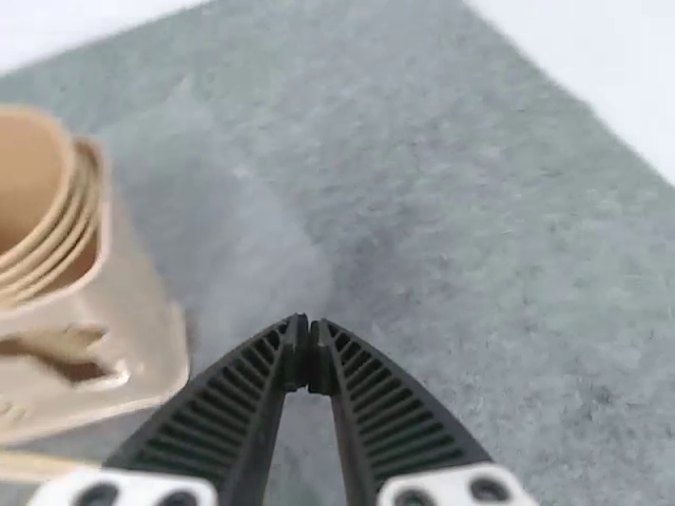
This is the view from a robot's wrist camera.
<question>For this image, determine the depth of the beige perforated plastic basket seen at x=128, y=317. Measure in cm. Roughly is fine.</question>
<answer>The camera is 21 centimeters from the beige perforated plastic basket seen at x=128, y=317.</answer>
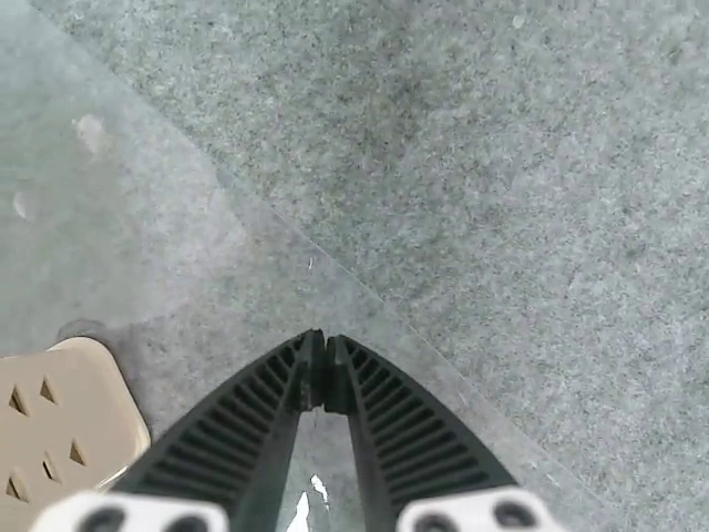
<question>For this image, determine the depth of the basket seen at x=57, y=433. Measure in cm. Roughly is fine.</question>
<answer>The camera is 18 centimeters from the basket seen at x=57, y=433.</answer>
